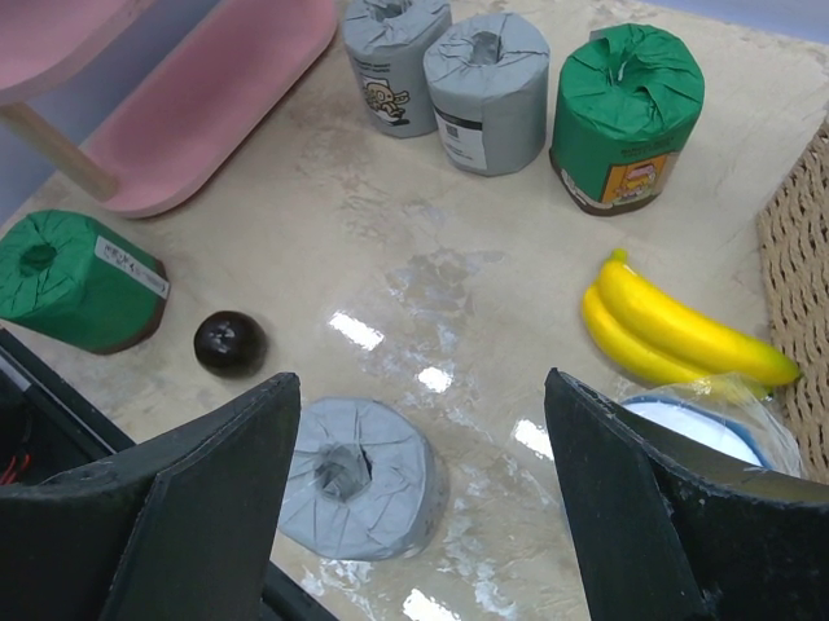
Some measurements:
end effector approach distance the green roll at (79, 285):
216 millimetres
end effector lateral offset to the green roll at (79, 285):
left 295 millimetres
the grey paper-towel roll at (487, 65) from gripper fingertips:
382 millimetres
